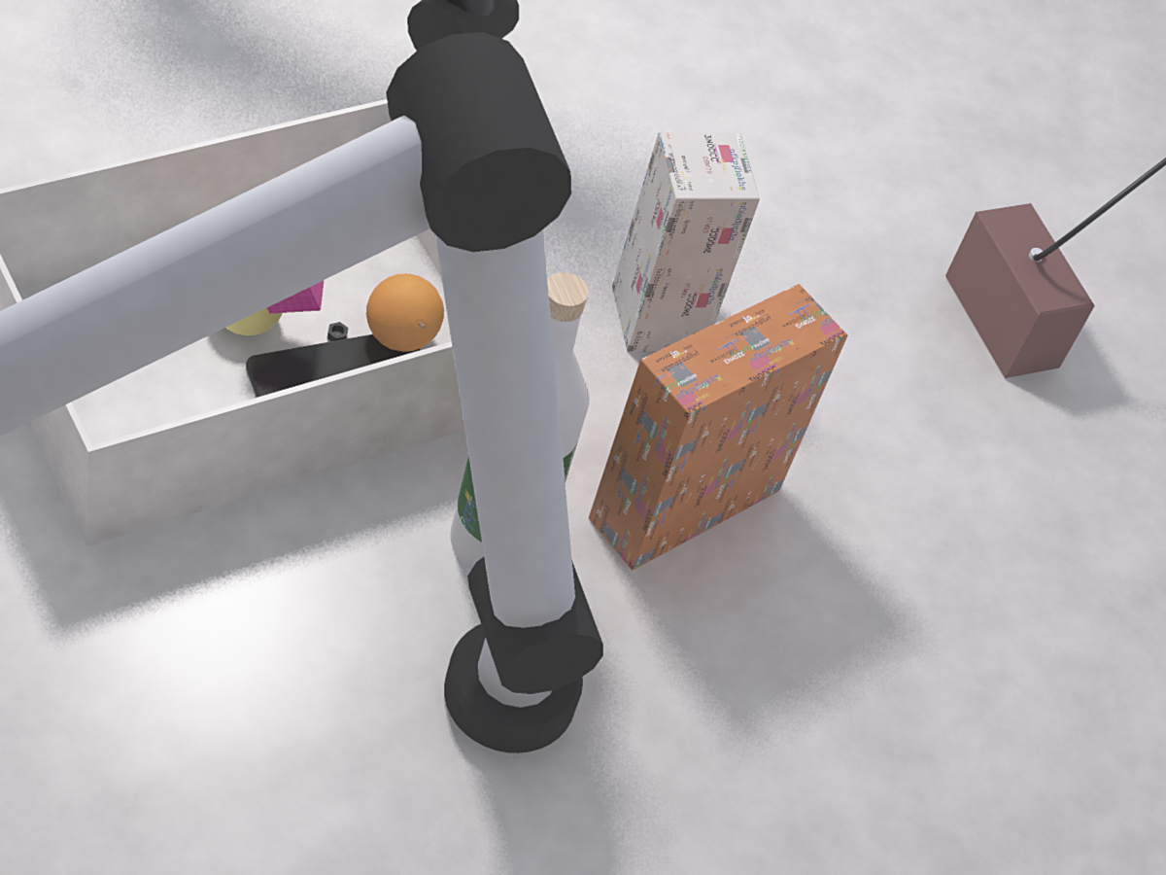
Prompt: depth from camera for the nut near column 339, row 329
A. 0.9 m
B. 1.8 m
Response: B.

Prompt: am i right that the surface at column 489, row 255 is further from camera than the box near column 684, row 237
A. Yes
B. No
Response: B.

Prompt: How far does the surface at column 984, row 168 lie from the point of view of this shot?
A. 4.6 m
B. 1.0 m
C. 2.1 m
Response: C.

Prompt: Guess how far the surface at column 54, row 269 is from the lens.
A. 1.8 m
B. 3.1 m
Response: A.

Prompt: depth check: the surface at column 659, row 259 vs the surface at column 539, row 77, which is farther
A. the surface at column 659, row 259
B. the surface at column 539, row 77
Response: B.

